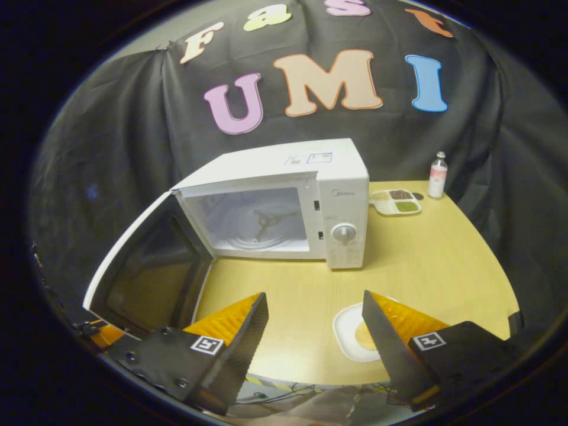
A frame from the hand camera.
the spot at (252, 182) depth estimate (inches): 13
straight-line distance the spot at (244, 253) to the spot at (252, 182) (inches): 9
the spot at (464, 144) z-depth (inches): 18
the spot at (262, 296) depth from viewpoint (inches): 5
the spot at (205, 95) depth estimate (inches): 25
